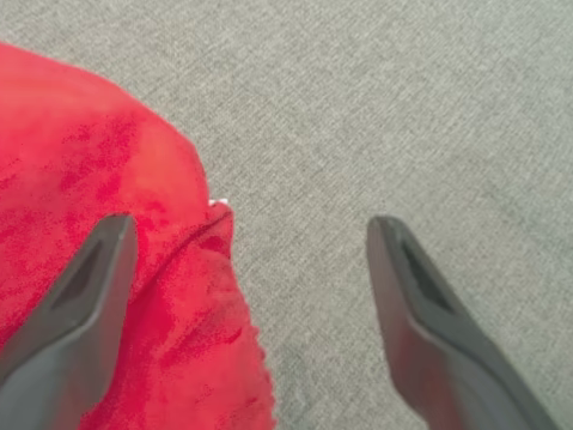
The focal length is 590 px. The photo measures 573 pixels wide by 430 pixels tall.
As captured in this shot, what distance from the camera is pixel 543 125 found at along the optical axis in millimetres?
244

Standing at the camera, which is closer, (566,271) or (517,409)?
(517,409)

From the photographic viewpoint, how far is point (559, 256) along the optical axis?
8.64 inches

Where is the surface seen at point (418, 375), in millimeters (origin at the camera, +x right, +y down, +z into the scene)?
(19, 23, 88)

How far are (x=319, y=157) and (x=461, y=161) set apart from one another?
0.06 metres

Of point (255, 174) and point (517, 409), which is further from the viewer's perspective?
point (255, 174)

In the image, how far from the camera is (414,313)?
3.48 inches

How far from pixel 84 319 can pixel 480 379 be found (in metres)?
0.05

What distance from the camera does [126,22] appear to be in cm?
20.0

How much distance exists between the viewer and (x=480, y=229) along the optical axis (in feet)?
0.69

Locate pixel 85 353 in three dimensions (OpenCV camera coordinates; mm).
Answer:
(-28, 19, 80)

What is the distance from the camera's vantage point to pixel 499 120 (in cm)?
23.6

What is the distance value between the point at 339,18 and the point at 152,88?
0.08 m

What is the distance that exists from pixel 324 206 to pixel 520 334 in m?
0.08

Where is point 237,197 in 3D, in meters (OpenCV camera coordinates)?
(-0.015, -0.006, 0.183)

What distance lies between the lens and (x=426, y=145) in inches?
8.56

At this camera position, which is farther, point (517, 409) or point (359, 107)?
point (359, 107)

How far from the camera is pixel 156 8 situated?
0.678 feet

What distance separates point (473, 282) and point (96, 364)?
5.82 inches

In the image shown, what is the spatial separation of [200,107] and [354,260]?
0.233 ft

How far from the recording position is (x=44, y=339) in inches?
3.03
